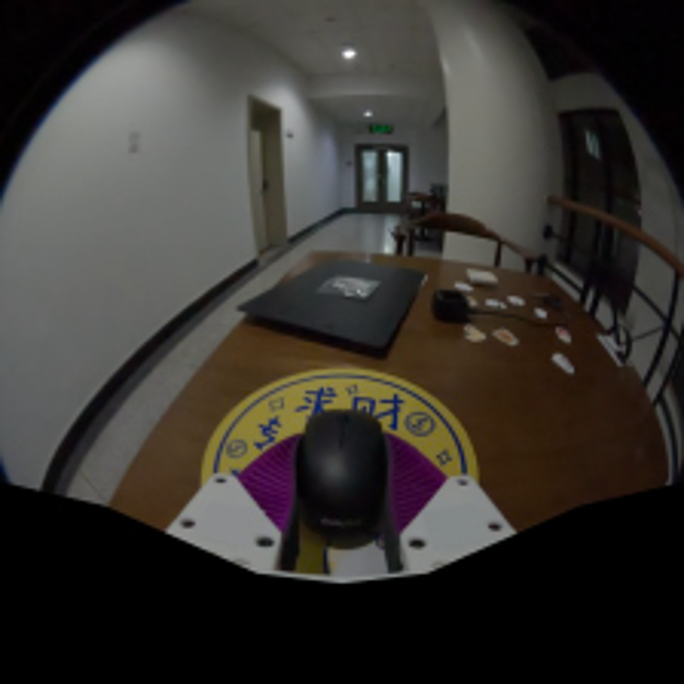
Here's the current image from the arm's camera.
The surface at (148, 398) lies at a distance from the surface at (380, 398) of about 59.3 inches.
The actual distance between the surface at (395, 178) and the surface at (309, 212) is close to 115.9 inches.
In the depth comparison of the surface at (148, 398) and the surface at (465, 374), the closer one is the surface at (465, 374).
